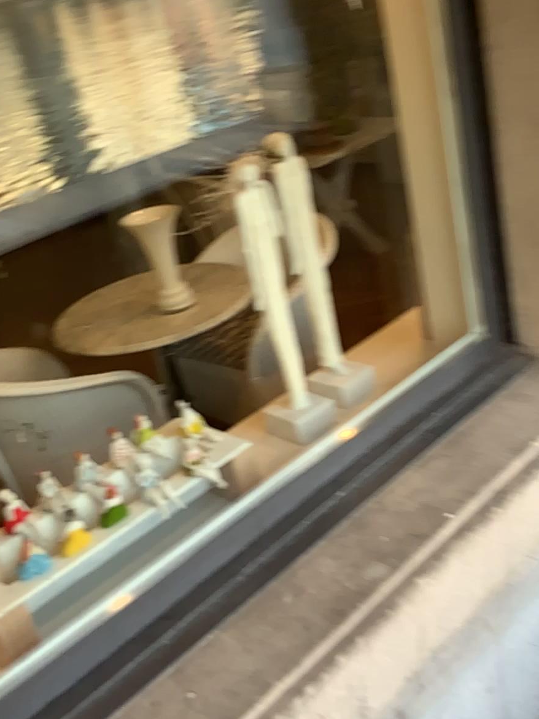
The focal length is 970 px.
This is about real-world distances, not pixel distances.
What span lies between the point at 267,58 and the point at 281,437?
2.96 meters

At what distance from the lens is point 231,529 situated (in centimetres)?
146

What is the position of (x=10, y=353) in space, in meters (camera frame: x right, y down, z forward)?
(-0.78, -0.02, 2.98)

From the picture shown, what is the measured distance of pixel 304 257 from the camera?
1839 millimetres

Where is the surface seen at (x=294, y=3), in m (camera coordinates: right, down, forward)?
(0.11, -1.56, 4.20)

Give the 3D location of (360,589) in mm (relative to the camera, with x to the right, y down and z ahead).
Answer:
(126, 319, 1365)

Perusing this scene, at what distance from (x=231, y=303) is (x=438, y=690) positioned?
179 cm

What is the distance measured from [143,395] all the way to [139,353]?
14 cm

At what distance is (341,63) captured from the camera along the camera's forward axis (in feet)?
14.2

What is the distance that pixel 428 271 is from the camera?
77.9 inches

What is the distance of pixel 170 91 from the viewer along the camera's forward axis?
14.8 feet

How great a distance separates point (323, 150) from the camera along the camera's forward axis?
173 inches

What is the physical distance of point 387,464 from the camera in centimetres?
160

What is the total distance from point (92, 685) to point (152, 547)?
37 centimetres

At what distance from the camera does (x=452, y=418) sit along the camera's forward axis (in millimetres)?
1705

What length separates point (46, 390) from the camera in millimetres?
2668
